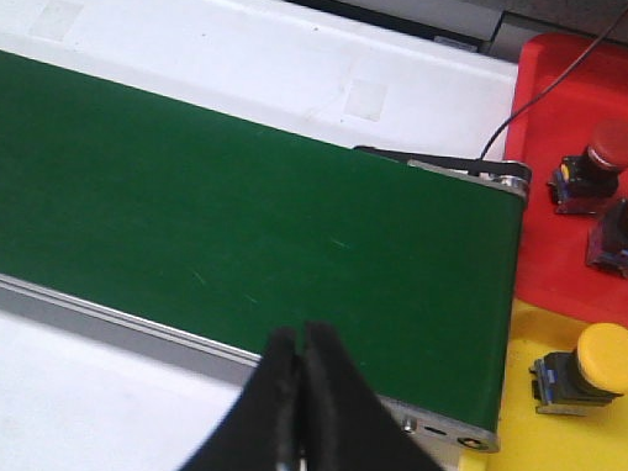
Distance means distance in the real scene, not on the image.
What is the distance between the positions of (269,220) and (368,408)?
10.99 inches

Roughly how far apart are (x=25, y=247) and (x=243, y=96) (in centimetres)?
22.1

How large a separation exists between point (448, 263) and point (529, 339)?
99 millimetres

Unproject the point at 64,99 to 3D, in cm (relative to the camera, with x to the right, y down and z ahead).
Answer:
(-16.1, -8.8, 38.7)

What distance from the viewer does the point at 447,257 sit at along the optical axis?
35.7cm

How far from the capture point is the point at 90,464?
0.354 meters

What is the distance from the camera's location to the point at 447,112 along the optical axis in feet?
1.648

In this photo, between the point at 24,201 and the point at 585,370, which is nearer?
the point at 585,370

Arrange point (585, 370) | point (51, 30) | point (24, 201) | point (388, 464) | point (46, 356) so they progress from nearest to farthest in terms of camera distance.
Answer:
1. point (388, 464)
2. point (585, 370)
3. point (24, 201)
4. point (46, 356)
5. point (51, 30)

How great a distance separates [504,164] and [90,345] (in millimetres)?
287

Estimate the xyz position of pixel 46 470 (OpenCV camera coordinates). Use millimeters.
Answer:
(-152, 133, 351)

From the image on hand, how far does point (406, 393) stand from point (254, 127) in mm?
187

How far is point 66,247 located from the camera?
0.339m

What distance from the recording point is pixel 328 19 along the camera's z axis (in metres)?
0.544

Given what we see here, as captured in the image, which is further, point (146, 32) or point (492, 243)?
point (146, 32)

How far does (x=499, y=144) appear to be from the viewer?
1.576 ft

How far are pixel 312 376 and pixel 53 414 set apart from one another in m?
0.324

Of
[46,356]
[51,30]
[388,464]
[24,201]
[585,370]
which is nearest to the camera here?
[388,464]

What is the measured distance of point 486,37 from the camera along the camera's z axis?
536 mm

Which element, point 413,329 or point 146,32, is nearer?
point 413,329

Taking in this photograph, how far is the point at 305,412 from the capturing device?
0.091 m

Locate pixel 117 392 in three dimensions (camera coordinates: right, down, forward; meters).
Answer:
(-0.120, 0.096, 0.374)

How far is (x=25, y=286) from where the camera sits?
0.329 meters
